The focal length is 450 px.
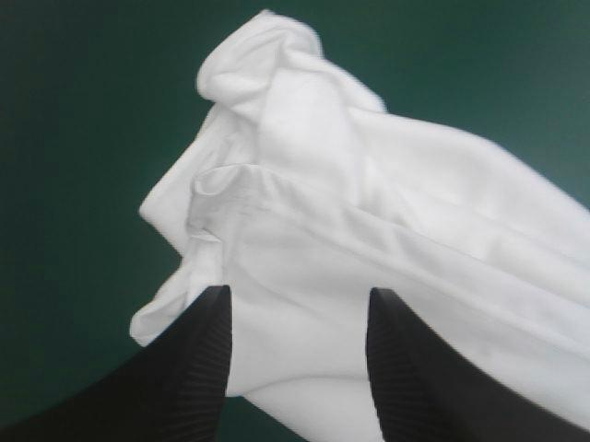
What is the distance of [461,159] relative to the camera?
0.783 ft

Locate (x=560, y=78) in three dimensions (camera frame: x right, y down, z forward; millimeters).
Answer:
(135, -61, 233)

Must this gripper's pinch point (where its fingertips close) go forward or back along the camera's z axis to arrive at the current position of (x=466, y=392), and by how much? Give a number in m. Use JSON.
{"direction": "back", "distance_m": 0.049}

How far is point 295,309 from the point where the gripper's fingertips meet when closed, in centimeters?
14.5

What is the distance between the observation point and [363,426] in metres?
0.245

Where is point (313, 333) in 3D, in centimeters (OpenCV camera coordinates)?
(1.1, 7.6, 25.9)

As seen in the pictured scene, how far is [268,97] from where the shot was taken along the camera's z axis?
0.286 meters

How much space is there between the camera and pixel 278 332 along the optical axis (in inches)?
10.38

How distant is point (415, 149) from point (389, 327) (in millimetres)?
167

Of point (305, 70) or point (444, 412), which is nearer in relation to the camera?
point (444, 412)

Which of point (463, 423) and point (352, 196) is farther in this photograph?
point (352, 196)

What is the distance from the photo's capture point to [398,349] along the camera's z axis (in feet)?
0.301

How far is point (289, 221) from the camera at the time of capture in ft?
0.868

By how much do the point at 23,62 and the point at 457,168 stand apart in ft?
1.193

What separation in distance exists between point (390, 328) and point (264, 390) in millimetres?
197

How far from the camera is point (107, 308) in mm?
322

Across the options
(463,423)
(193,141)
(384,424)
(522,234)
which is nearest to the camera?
(463,423)

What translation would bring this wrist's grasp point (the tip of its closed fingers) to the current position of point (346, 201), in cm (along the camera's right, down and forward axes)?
(2.8, -3.1, 13.2)

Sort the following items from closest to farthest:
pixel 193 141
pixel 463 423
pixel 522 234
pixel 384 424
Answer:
pixel 463 423, pixel 384 424, pixel 522 234, pixel 193 141

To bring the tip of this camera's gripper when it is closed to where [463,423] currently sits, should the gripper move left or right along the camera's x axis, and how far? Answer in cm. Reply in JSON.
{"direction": "right", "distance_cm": 2.2}

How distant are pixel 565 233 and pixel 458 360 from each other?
16.9 cm

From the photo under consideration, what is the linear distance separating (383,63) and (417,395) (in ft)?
0.734

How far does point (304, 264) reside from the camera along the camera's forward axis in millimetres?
259

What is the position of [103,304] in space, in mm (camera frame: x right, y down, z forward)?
(-134, 74, 323)

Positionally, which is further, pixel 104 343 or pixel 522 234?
pixel 104 343

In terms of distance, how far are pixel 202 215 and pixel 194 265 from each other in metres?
0.034

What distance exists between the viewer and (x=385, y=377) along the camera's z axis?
3.98 inches
